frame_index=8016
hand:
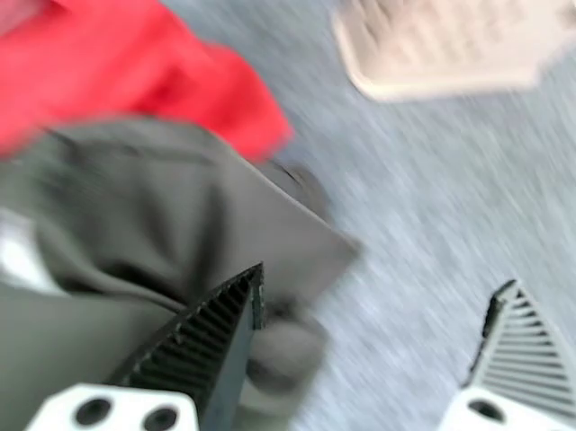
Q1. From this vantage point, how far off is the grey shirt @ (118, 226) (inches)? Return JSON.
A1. {"estimate_in": 6.6}

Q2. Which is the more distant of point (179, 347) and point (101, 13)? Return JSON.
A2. {"estimate": "point (101, 13)"}

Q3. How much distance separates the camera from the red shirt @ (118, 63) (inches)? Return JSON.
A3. {"estimate_in": 7.3}

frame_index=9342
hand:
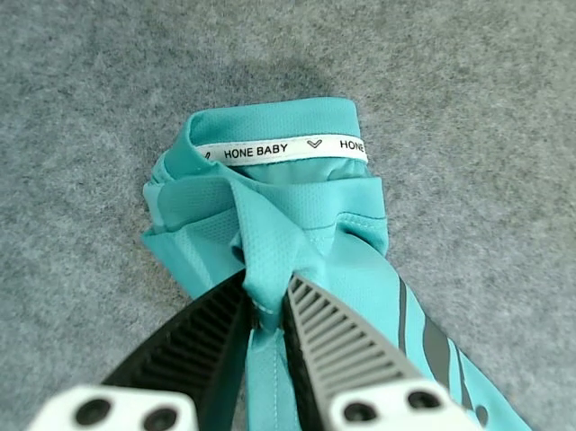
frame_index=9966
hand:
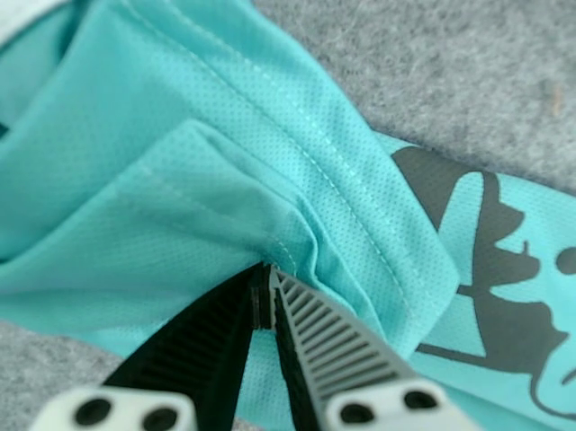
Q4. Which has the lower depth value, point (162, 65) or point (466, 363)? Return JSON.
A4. {"estimate": "point (162, 65)"}

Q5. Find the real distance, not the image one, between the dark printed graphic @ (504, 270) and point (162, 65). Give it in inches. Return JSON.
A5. {"estimate_in": 4.6}

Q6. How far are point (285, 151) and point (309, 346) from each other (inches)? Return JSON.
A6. {"estimate_in": 2.1}

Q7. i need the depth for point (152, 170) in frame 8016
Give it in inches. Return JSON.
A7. {"estimate_in": 7.0}

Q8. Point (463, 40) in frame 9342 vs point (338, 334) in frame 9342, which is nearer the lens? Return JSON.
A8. {"estimate": "point (338, 334) in frame 9342"}

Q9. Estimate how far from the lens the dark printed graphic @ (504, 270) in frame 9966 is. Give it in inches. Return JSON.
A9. {"estimate_in": 5.0}

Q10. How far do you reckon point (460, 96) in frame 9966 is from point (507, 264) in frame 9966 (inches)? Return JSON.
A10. {"estimate_in": 2.1}

